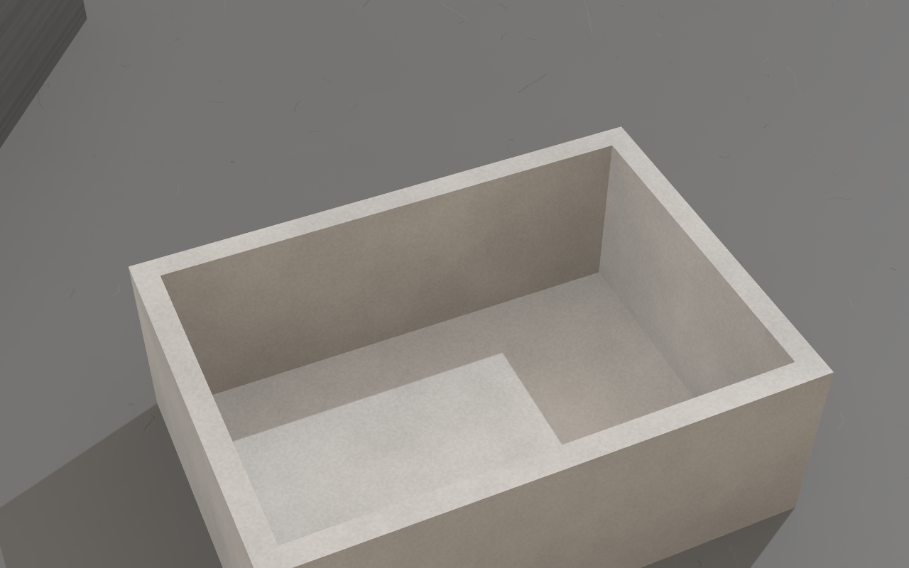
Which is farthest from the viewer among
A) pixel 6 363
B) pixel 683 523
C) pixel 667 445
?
pixel 6 363

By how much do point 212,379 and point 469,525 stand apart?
93 mm

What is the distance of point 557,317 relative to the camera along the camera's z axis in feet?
1.178

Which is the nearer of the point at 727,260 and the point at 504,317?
the point at 727,260

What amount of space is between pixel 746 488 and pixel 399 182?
143mm

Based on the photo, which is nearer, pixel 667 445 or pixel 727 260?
pixel 667 445

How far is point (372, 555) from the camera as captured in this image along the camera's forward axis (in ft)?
0.861

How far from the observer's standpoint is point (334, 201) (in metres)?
0.395

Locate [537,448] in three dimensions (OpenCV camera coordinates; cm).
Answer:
(1.9, 3.8, 32.9)

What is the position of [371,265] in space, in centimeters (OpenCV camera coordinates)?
(-1.9, -0.4, 33.4)

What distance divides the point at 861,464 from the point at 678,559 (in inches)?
2.07

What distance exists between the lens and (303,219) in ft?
1.056

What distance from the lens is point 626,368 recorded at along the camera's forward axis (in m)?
0.347

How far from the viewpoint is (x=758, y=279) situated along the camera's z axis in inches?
14.72

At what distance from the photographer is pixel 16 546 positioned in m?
0.312

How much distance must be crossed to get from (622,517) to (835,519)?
0.058 meters

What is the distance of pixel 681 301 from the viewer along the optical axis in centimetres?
33.1
